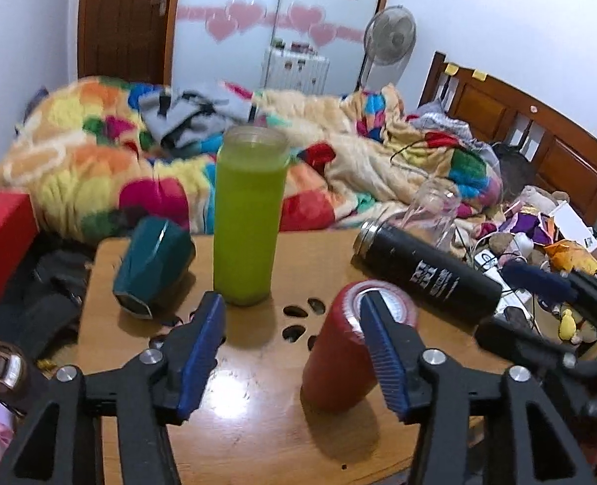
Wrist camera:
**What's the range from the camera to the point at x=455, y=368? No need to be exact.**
0.07 m

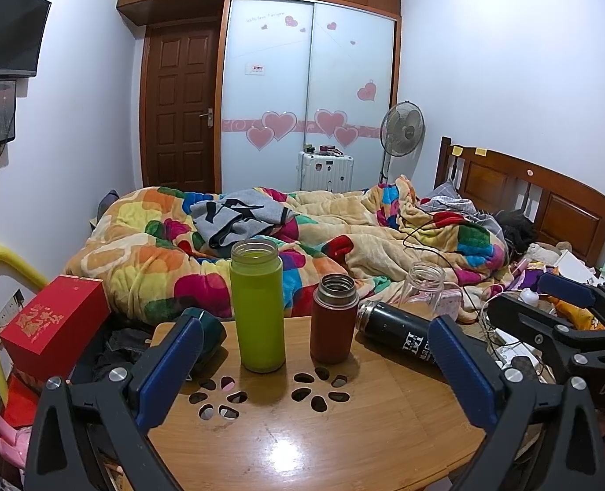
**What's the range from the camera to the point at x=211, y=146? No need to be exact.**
2.56 m

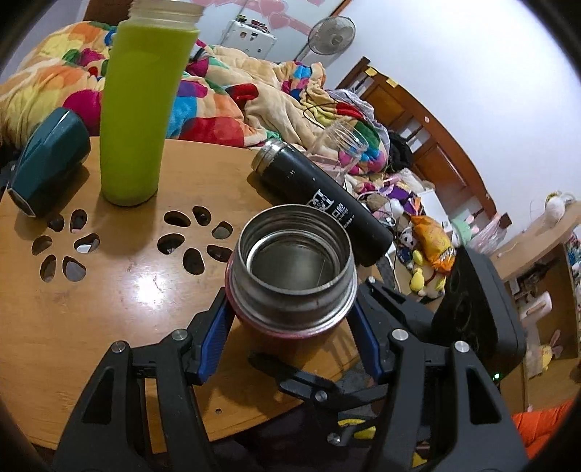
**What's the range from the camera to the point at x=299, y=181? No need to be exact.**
0.26 m

